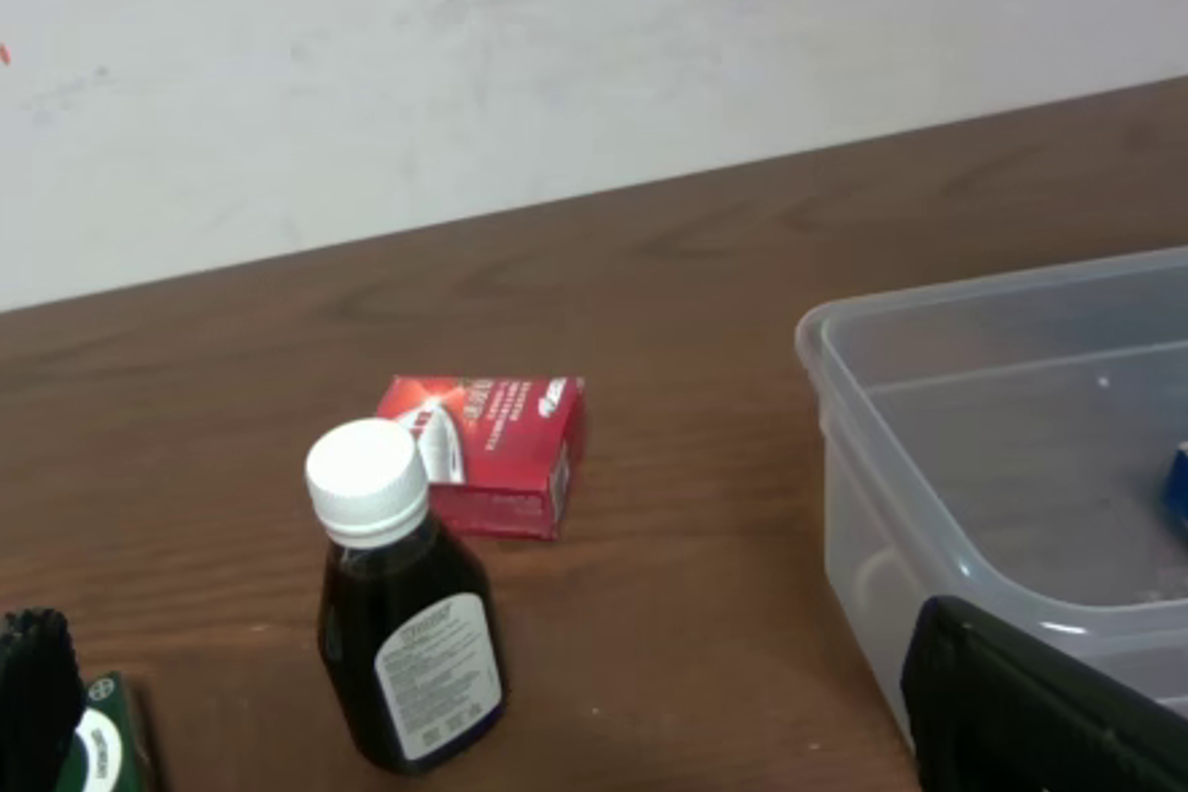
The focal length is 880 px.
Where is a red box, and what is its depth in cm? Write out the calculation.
Location: (497, 426)
Endpoints: (482, 378), (482, 534)
Size in pixels = 534 - 378 = 156 px
True size ~ 6.7 cm
Distance = focal length * true size / size in pixels = 880 * 6.7 / 156 = 37.8 cm
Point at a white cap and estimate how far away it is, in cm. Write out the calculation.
Location: (365, 462)
Endpoints: (347, 423), (387, 543)
Size in pixels = sqrt((387 - 347)**2 + (543 - 423)**2) = 126 px
True size ~ 3.3 cm
Distance = focal length * true size / size in pixels = 880 * 3.3 / 126 = 23.0 cm
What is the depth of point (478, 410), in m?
0.361
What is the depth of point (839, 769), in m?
0.245
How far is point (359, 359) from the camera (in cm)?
47.8
